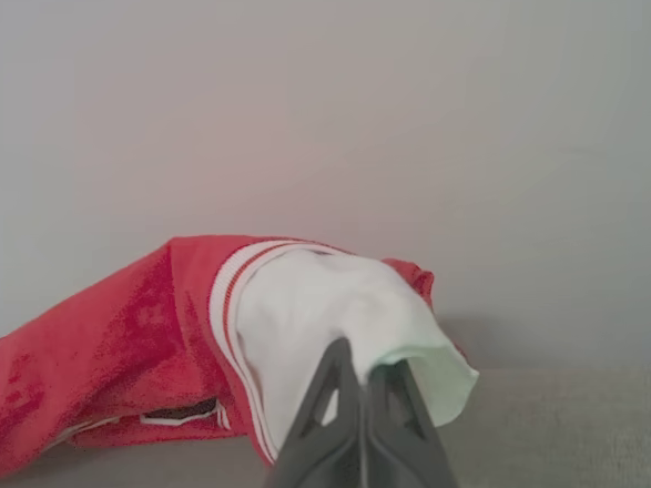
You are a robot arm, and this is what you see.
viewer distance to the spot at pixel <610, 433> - 17.9 centimeters
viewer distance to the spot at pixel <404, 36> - 30.2 centimeters
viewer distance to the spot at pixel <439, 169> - 33.2 centimeters
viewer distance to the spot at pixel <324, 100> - 33.3 centimeters
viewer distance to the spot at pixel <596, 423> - 18.5 centimeters
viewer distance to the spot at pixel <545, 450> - 18.4 centimeters
